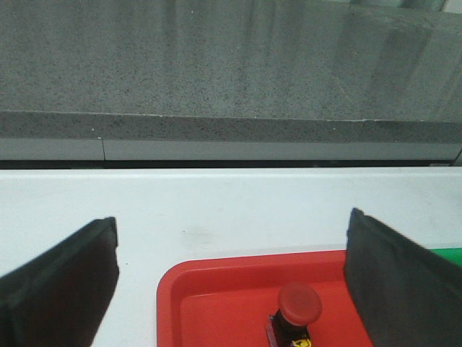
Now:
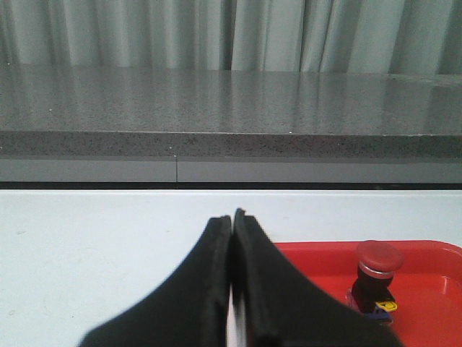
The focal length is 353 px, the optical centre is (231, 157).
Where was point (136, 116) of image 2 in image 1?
[50, 79]
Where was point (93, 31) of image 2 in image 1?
out of view
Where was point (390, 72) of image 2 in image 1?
[351, 2]
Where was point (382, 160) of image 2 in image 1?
[323, 141]
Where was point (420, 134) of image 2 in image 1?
[364, 119]
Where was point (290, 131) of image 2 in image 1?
[231, 114]
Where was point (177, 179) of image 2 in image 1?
[105, 157]
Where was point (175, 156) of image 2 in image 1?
[100, 138]
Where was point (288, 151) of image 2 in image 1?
[227, 134]
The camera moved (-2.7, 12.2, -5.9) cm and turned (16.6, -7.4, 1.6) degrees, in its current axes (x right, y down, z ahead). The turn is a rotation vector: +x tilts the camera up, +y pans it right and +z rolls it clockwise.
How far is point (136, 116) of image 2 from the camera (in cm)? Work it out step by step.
Same point in image 1: (50, 79)
Lens distortion: small
Without the rotation = (50, 79) rotated by (-16.6, 7.4, -1.6) degrees = (107, 188)
Disparity in y = 188 - 116 = 72 px
Pixels from centre = 188 - 157 = 31 px
Depth = (focal length × move down - pixels from centre × move ahead) / disparity = (353 × 12.2 - 31 × (-5.9)) / 72 = (4306.6 - (-182.9)) / 72 = 4489.5 / 72 = 62.4 cm
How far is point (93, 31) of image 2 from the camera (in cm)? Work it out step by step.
Same point in image 1: out of view, so can't triangulate
Estimated depth ≈ 109.1 cm
